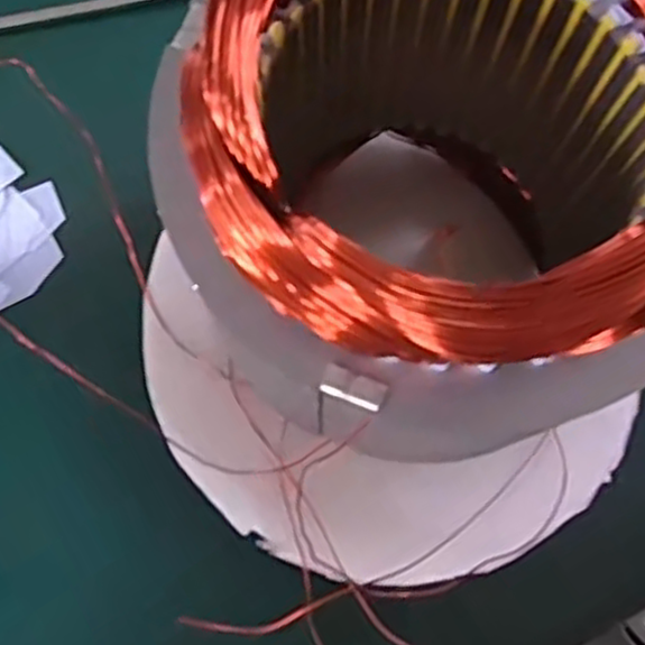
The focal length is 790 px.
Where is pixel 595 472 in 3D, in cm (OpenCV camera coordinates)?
(10.3, 5.5, 31.2)

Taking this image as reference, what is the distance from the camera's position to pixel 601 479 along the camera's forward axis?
0.311 metres

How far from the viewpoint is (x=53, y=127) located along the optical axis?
34.9 cm

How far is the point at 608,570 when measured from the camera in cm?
36.2

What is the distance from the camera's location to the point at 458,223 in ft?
1.095

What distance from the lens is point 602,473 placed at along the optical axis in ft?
1.020

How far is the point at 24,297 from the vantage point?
334 millimetres

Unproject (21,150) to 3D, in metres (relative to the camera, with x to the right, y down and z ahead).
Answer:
(-0.136, -0.078, 0.350)

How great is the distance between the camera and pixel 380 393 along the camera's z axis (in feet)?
0.607

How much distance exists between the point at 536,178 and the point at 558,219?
18mm

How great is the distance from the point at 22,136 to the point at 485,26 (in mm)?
216

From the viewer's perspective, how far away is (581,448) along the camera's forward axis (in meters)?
0.318

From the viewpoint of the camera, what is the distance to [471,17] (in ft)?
0.782

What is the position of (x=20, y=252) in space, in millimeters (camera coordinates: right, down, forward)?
(-130, -31, 338)
